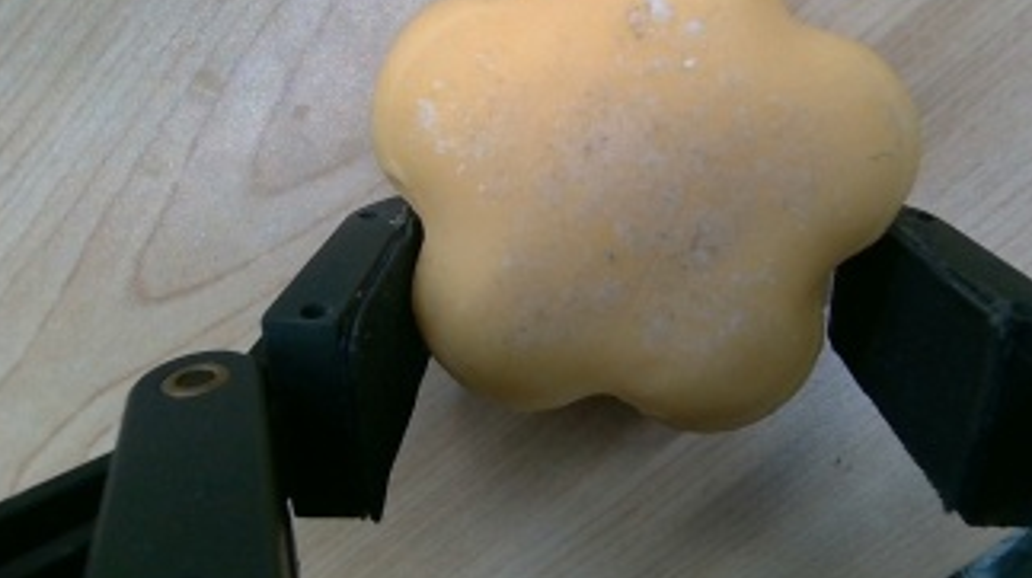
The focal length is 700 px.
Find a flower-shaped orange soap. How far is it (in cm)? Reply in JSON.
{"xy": [646, 145], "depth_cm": 6.5}
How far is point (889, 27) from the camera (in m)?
0.103
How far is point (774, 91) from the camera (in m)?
0.065
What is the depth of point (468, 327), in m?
0.070
